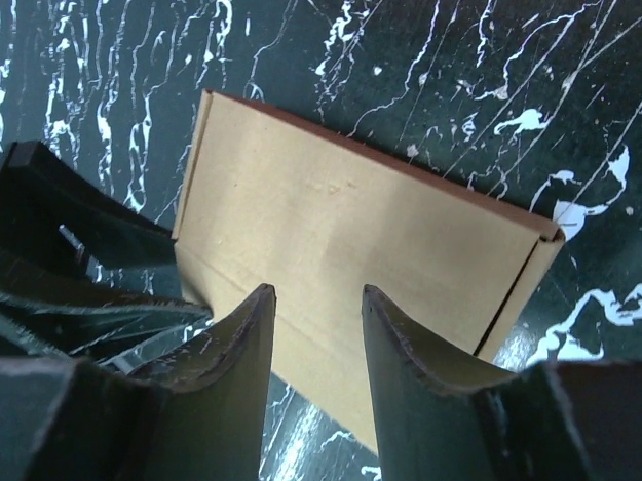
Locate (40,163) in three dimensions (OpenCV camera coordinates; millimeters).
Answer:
(-149, -41, 213)

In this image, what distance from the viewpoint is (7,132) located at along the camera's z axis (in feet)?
1.528

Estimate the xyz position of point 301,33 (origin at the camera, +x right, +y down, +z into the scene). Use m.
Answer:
(-0.012, -0.125, 0.242)

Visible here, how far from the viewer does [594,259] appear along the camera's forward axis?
0.172m

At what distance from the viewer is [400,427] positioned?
78mm

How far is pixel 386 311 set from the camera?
0.366 ft

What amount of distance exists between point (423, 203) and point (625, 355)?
111mm

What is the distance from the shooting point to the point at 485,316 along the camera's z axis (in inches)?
5.81

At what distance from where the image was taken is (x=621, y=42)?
161mm

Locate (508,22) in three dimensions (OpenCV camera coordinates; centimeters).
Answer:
(8.6, -10.0, 18.2)

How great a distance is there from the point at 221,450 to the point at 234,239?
156 mm

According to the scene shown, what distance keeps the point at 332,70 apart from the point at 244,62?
69 millimetres

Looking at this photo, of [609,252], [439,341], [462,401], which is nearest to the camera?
[462,401]

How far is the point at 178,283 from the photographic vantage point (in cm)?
32.5

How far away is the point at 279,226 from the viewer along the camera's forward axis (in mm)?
200

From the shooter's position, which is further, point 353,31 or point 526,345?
point 353,31

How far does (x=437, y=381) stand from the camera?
0.062 metres

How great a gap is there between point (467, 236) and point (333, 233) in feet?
0.198

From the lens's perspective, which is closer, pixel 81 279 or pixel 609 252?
pixel 609 252

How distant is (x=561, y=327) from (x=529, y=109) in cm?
10.1

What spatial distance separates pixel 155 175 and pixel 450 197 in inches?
10.13

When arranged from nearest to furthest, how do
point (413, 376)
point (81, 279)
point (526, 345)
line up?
point (413, 376) < point (526, 345) < point (81, 279)

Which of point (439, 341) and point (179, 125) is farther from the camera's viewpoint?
point (179, 125)
